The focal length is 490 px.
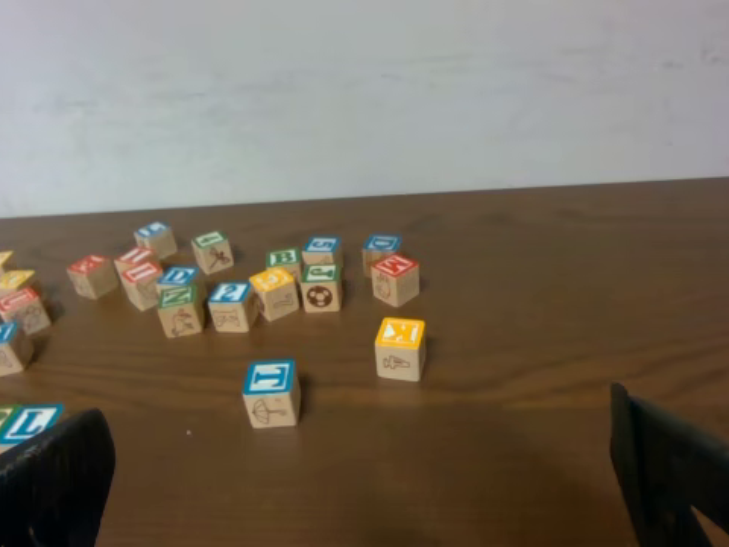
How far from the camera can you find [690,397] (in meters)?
0.306

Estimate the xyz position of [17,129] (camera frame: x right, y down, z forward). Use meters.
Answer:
(-0.436, -0.181, 0.601)

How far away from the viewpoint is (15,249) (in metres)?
0.580

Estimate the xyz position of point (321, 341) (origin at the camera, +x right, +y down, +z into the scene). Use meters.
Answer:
(-0.034, 0.053, 0.384)

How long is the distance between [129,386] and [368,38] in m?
0.416

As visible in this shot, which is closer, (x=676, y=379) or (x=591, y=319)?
(x=676, y=379)

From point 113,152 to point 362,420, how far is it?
1.635 feet

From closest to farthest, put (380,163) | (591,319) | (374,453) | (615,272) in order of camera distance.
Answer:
(374,453) → (591,319) → (615,272) → (380,163)

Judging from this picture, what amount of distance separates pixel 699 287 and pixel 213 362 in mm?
391

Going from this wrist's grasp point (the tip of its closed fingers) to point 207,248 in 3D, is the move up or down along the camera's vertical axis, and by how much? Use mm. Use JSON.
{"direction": "up", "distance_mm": 59}

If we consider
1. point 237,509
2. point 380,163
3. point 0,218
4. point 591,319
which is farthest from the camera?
point 0,218

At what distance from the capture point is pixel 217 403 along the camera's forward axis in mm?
336

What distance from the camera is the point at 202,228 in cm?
58.3

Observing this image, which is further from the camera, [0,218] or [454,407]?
[0,218]

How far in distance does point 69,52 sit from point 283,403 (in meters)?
0.505

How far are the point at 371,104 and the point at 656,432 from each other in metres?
0.532

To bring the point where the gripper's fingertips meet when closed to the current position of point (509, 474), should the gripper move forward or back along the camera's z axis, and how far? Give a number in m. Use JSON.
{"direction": "forward", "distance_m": 0.177}

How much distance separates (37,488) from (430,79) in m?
0.551

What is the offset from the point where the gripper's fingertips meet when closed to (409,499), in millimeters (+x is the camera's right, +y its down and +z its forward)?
(27, 86, 170)

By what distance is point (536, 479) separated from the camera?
0.879 ft

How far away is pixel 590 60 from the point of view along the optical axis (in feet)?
1.737

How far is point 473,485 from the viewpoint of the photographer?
268 mm

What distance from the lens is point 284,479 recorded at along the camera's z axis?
0.921ft

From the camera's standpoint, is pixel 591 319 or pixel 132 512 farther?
pixel 591 319

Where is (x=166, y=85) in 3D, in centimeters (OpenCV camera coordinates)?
(-23.1, -21.9, 56.4)

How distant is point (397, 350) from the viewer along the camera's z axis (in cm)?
32.9

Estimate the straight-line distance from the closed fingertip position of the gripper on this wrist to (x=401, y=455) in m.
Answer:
0.208
